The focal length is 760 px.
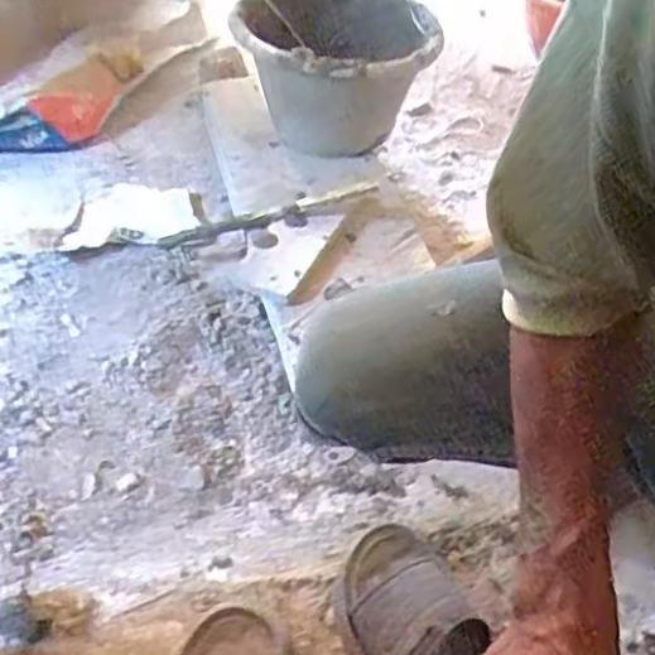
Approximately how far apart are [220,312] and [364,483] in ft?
0.907

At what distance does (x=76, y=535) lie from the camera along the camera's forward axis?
29.45 inches

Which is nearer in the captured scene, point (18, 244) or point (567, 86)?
point (567, 86)

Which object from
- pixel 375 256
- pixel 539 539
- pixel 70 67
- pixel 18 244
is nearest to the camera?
pixel 539 539

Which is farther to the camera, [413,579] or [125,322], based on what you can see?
[125,322]

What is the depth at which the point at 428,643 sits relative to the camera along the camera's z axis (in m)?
0.600

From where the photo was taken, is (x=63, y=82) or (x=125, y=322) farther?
(x=63, y=82)

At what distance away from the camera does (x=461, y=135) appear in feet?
4.039

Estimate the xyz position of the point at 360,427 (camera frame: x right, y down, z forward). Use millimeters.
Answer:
(23, 70, 541)

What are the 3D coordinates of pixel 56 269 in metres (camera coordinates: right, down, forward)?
(-0.345, -0.074, 0.987)

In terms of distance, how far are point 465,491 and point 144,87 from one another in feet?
2.957

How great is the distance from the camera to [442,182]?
3.726 feet

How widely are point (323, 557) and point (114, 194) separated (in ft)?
1.968

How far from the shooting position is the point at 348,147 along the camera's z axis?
1.033 m

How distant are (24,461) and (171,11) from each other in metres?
0.778

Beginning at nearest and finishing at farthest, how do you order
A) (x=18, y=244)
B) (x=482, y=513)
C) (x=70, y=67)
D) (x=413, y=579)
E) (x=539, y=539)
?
(x=539, y=539)
(x=413, y=579)
(x=482, y=513)
(x=18, y=244)
(x=70, y=67)

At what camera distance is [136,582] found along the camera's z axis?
0.720 meters

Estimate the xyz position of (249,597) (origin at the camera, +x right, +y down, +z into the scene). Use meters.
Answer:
(-0.071, 0.246, 0.705)

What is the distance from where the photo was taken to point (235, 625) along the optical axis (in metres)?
0.657

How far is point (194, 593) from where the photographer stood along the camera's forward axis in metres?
0.712

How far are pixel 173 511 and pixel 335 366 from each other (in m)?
0.315

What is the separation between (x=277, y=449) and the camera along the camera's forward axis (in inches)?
32.01

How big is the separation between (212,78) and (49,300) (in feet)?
1.433
